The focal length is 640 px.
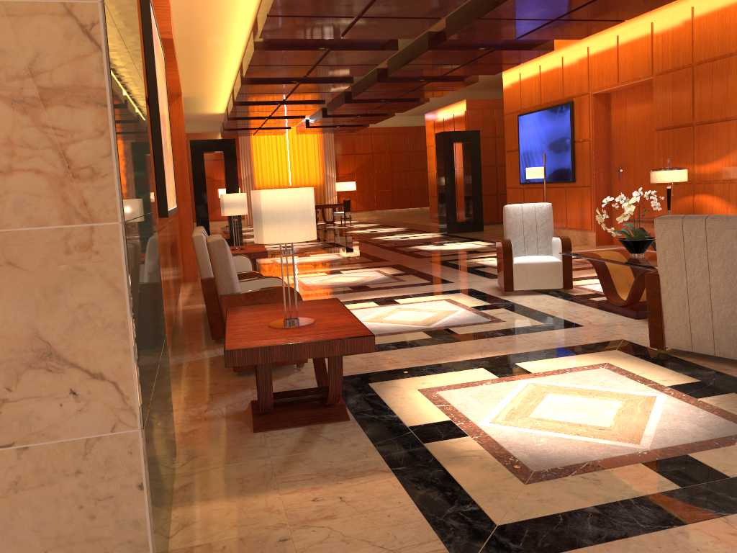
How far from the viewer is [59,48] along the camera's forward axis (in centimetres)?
170

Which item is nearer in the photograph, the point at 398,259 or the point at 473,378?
the point at 473,378

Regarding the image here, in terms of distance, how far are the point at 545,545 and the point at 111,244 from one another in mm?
1722

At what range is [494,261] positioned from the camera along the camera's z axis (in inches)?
389

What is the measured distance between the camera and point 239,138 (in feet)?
83.0

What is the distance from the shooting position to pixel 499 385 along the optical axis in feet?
12.8

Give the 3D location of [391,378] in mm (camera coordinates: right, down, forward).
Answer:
(149, 835, 4181)

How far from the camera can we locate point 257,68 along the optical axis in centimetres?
1044

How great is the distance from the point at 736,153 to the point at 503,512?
740 centimetres

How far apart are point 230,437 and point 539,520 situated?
1.66m

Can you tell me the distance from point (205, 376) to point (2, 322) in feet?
9.31

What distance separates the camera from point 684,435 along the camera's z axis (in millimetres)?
3020

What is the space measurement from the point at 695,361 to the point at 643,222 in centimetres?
487

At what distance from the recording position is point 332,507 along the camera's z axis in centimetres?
253

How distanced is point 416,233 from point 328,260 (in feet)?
17.8

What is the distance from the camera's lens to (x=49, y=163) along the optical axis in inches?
67.7

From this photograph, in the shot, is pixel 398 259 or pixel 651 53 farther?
pixel 398 259

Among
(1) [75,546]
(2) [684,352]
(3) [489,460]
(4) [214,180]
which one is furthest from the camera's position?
(4) [214,180]

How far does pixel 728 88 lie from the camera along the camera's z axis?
815 cm

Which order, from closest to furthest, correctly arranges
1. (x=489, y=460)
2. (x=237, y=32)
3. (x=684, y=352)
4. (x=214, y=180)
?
(x=489, y=460)
(x=684, y=352)
(x=237, y=32)
(x=214, y=180)

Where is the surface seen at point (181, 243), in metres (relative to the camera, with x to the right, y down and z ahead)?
(-2.76, -0.12, 9.41)

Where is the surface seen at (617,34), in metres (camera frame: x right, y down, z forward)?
(3.98, -3.46, 10.20)

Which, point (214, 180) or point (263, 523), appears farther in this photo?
point (214, 180)
